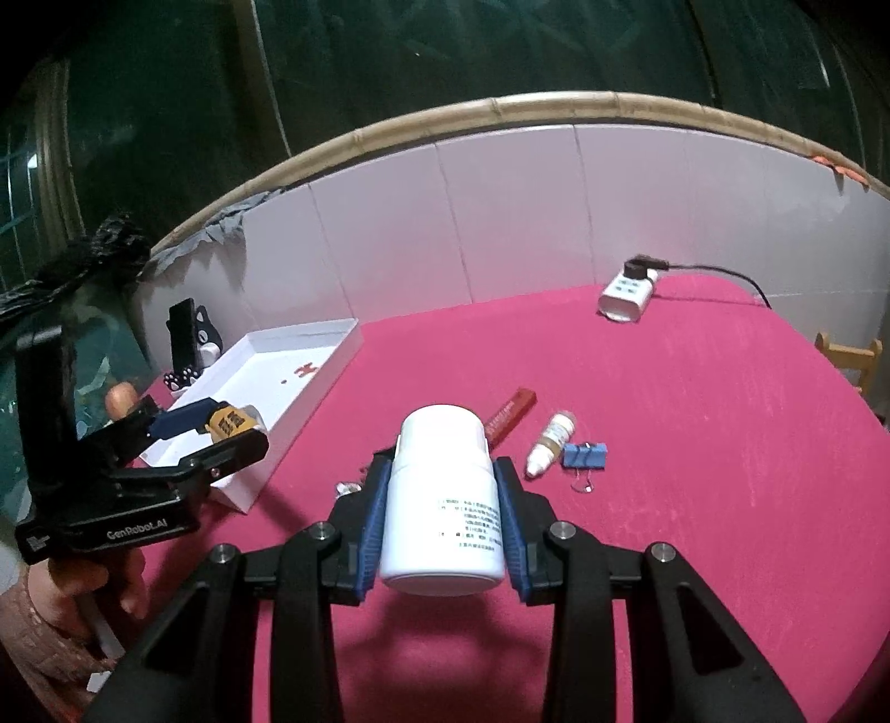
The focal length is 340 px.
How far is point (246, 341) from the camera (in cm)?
53.9
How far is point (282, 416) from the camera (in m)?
0.315
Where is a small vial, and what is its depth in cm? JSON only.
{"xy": [560, 427], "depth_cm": 24.5}
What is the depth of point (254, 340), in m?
0.541
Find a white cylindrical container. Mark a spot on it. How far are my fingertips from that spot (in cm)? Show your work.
Where the fingertips would meet: pixel (444, 469), depth ≈ 12.9 cm
White cylindrical container: pixel (443, 543), depth ≈ 7.8 cm
Forward = object depth - fingertip depth = 7.8 - 12.9 = -5.1 cm
Right of the fingertips ≈ -0.1 cm
Down from the fingertips ≈ 0.5 cm
Straight-line distance = √(forward² + right² + down²) = √((-5.1)² + (-0.1)² + 0.5²) = 5.1 cm
